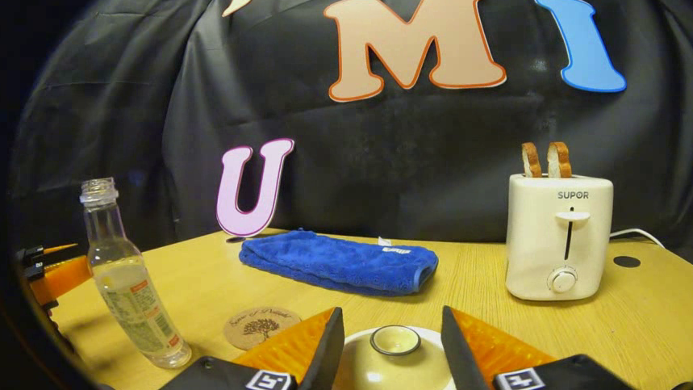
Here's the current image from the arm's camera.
The depth of the lidded teacup near 394,375 is 109 mm.
Between the spot at 401,301 and the spot at 578,264, the one that comes first in depth is the spot at 578,264.
Measured from the camera, the spot at 308,100 is 649 mm away.
The spot at 505,197 and the spot at 334,10 differ in depth, and the closer of them is the spot at 505,197.
